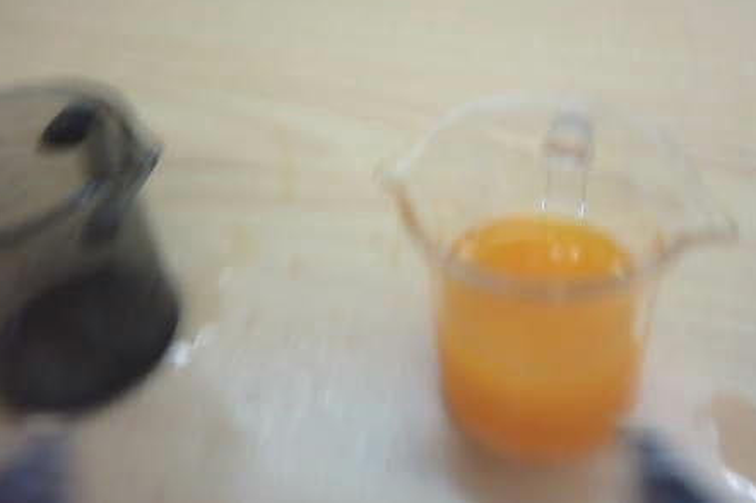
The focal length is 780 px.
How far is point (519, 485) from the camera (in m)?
0.172
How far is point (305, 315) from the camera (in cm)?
21.2
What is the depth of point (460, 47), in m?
0.313
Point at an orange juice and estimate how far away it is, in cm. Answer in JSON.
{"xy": [537, 365], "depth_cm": 15.5}
